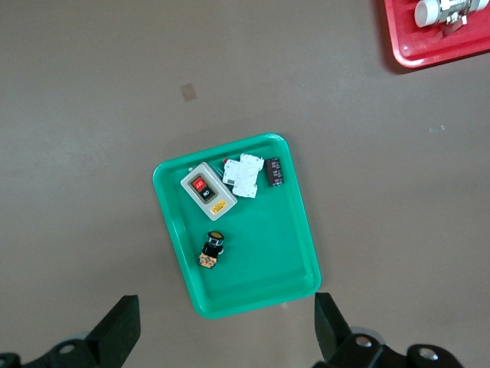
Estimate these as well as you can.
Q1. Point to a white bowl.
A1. white bowl not visible

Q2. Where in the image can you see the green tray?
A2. (295, 221)

